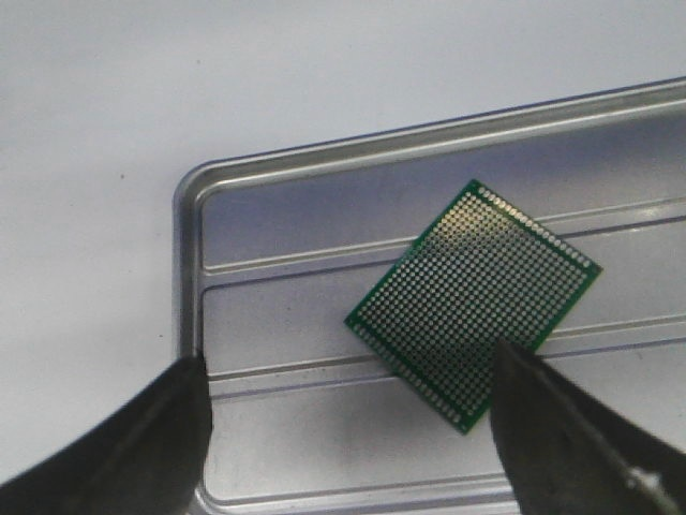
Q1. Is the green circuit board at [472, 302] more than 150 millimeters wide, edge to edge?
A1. No

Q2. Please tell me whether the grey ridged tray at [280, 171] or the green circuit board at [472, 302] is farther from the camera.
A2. It's the grey ridged tray.

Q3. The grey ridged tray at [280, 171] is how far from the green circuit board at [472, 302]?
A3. roughly 100 millimeters

